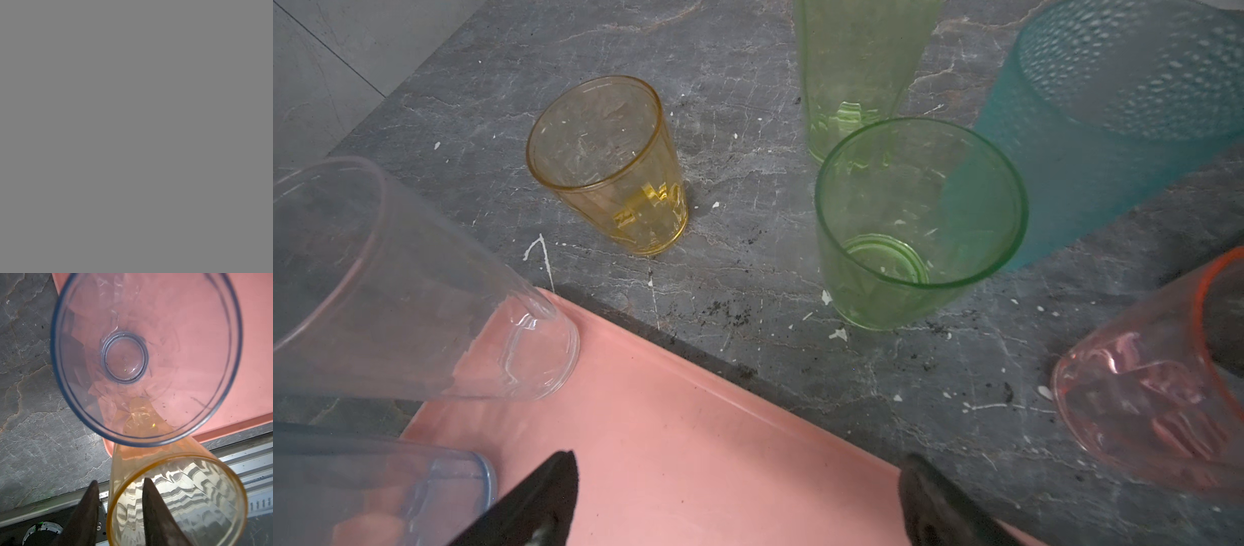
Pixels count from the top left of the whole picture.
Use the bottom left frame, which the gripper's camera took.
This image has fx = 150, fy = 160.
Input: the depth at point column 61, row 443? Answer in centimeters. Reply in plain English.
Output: Seen from the camera, point column 61, row 443 lies at a depth of 21.7 centimeters.
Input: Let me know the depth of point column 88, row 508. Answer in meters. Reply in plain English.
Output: Point column 88, row 508 appears at a camera distance of 0.074 meters.
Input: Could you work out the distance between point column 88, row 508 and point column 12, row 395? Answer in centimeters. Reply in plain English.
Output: The actual distance between point column 88, row 508 and point column 12, row 395 is close to 19.4 centimeters.
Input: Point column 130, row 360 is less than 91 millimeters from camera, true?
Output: No.
